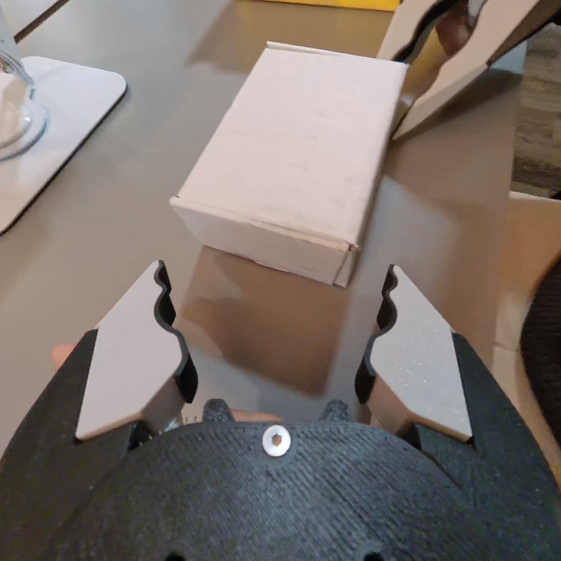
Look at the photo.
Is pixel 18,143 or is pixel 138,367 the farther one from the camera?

Pixel 18,143

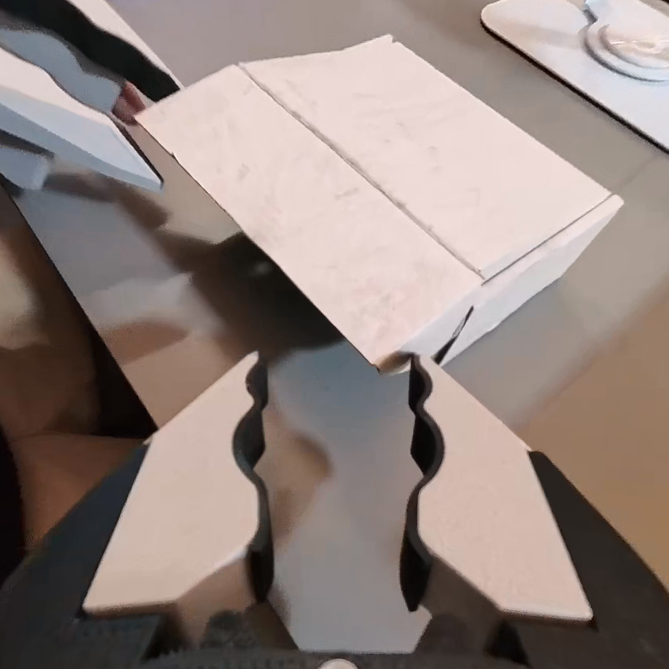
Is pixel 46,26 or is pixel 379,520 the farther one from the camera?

Pixel 46,26

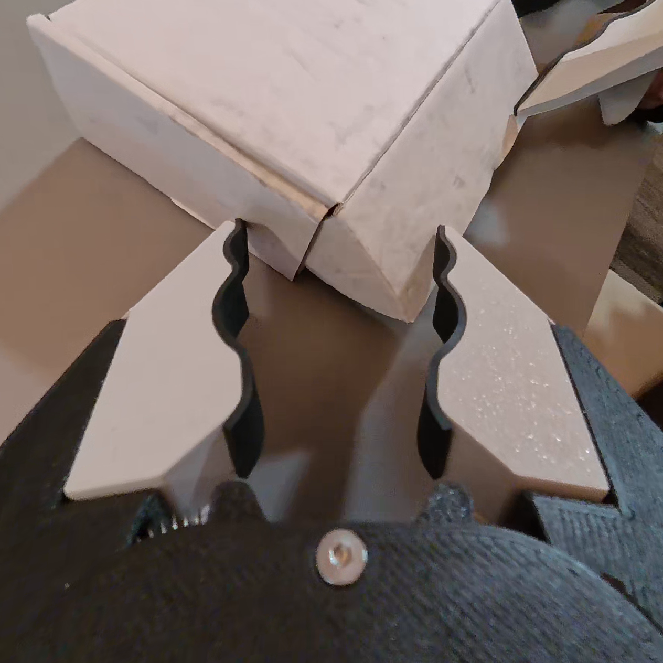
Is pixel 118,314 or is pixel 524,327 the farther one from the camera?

Pixel 118,314

